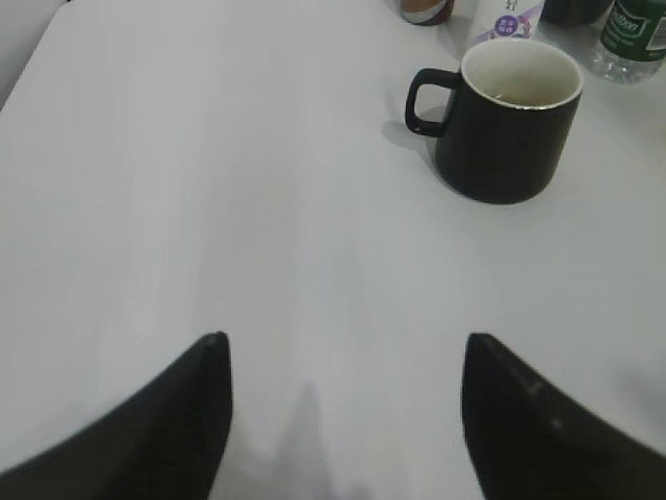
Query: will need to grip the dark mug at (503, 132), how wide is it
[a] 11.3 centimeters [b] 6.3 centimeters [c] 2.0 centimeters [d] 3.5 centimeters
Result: [a]
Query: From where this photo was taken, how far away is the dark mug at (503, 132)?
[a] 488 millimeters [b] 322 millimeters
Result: [b]
